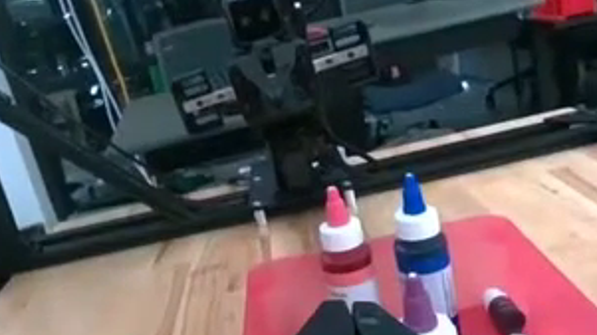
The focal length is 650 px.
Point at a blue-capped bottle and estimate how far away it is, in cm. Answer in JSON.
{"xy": [423, 256], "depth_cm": 40.6}
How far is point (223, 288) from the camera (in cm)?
60.3
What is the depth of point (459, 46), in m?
1.119
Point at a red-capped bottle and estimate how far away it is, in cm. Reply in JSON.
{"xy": [348, 252], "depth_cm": 41.4}
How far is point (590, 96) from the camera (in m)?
2.980
